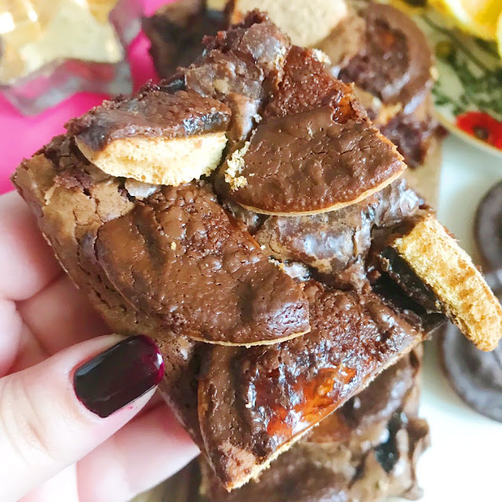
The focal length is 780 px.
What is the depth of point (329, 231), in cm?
13.0
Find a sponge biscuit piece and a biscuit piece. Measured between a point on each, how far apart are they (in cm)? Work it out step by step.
Sponge biscuit piece: at (311, 147), depth ~ 12.1 cm
Biscuit piece: at (294, 380), depth ~ 12.6 cm
Offset in the image plane ~ 3.7 cm
Depth offset = 12.6 - 12.1 = 0.5 cm
Distance = sqrt(offset in the image plane**2 + depth offset**2) = sqrt(3.7**2 + 0.5**2) = 3.7 cm
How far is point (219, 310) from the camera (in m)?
0.117
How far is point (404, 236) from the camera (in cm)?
13.1
